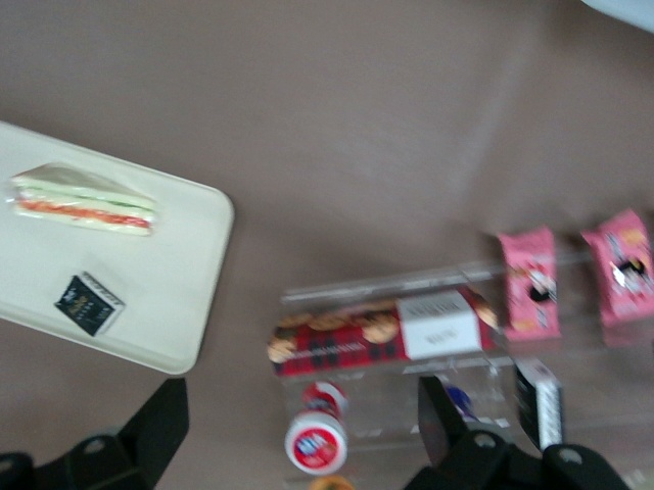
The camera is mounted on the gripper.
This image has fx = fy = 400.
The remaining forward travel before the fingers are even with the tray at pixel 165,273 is 376mm.
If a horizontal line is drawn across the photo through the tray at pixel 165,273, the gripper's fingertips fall below it.
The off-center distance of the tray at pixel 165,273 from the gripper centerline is 219mm to the left.
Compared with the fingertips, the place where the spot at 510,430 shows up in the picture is lower.
